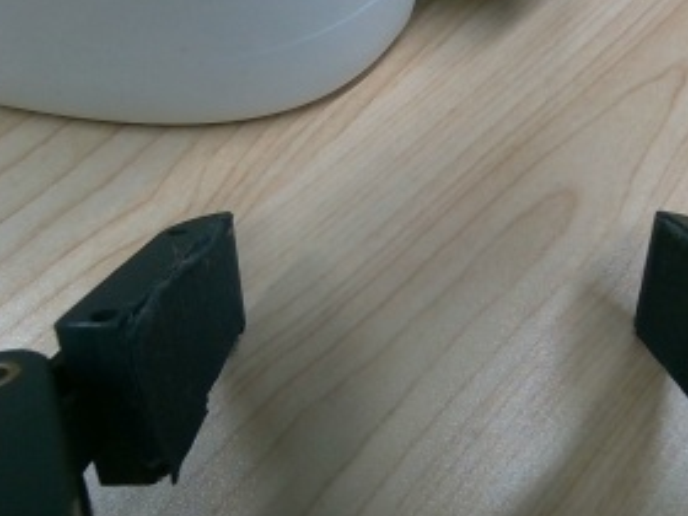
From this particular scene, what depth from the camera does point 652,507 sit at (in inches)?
3.35

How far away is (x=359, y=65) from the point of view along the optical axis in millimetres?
122

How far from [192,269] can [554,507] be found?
0.232 feet

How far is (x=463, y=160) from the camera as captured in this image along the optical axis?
4.64 inches

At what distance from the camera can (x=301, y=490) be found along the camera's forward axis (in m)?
0.093

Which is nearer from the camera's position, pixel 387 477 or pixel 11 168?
pixel 387 477

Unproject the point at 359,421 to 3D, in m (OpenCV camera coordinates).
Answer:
(0.003, 0.030, 0.096)

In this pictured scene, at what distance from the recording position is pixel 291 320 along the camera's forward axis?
0.348 ft

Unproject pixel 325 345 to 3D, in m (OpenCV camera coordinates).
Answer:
(-0.003, 0.017, 0.103)

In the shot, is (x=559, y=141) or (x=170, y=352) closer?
(x=170, y=352)

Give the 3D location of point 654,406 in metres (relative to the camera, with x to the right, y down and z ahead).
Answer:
(0.057, 0.027, 0.092)

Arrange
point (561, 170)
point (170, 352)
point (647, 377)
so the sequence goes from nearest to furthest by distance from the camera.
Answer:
point (170, 352) → point (647, 377) → point (561, 170)

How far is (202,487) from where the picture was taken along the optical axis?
0.310 feet

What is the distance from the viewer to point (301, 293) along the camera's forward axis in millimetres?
108

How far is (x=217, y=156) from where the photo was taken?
0.124 metres

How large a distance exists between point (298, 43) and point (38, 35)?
0.157ft

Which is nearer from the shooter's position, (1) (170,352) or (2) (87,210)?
(1) (170,352)

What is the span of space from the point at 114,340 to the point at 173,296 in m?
0.011

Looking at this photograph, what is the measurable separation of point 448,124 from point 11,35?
0.088 metres

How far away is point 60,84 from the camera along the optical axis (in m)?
0.117

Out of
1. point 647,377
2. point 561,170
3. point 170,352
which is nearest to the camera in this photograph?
point 170,352

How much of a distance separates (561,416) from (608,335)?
1.9 centimetres

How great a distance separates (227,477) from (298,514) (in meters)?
0.014
